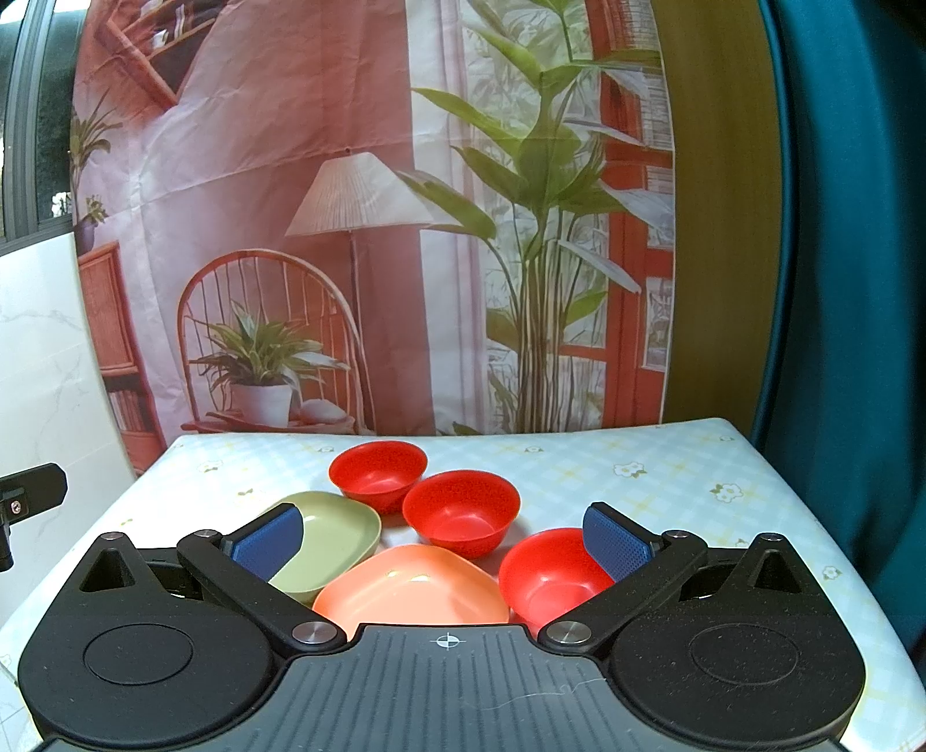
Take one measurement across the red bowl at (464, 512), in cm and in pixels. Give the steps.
Physical span ≈ 10.8 cm
Edge pixels: (413, 488), (507, 527)
Span in pixels = √((507 - 413)² + (527 - 488)²) = 102 px
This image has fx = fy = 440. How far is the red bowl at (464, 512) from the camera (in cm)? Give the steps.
Depth = focal length · physical span / span in pixels = 440 · 10.8 / 102 = 46.6 cm
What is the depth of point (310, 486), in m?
0.557
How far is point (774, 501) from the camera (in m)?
0.415
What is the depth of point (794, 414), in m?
0.455
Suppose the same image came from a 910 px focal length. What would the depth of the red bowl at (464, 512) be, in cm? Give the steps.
Depth = focal length · physical span / span in pixels = 910 · 10.8 / 102 = 96.4 cm
